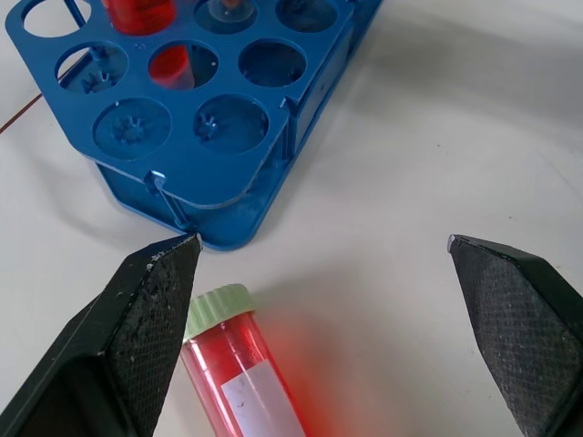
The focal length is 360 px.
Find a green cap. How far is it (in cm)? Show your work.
Pixel: (220, 309)
Edges: (205, 294), (219, 323)
Size in pixels = √((219 − 205)² + (323 − 294)²) = 32 px
Physical size ≈ 1.2 cm
Depth = focal length × physical size ÷ size in pixels = 360 × 1.2 ÷ 32 = 13.5 cm
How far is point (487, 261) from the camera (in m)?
0.082
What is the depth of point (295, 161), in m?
0.174
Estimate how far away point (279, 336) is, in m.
0.149
